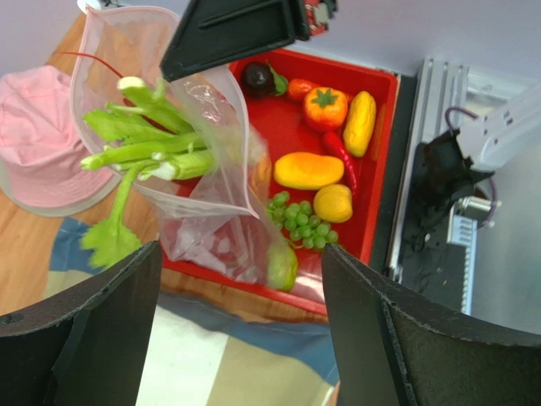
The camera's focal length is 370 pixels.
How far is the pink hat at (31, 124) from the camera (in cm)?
56.0
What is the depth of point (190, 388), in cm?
39.1
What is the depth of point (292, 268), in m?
0.53
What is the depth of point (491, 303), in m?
0.56
